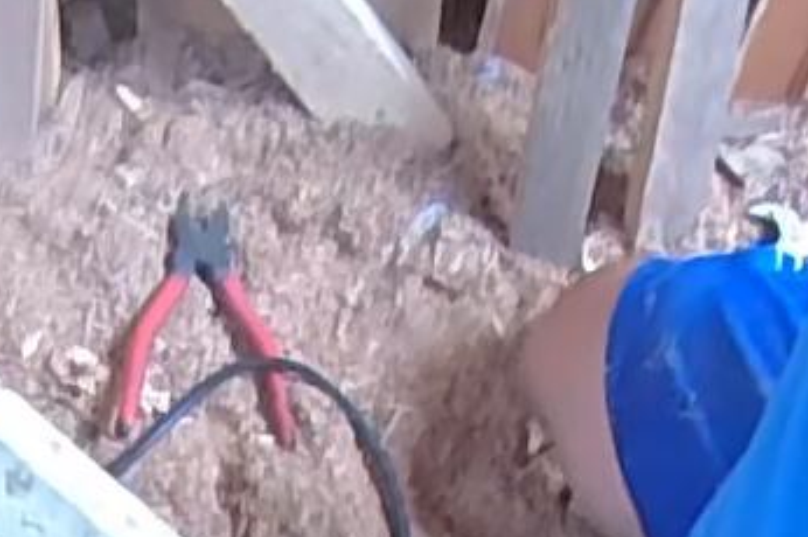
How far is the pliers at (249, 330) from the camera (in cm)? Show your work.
Edges: (182, 200), (290, 448)
Physical size across the view ≈ 15.8 cm
Size in the image = √((290 - 182)² + (448 - 200)²) = 270 px
Focal length ≈ 1420 px
Distance = focal length · physical size / size in the image = 1420 · 15.8 / 270 = 83.1 cm
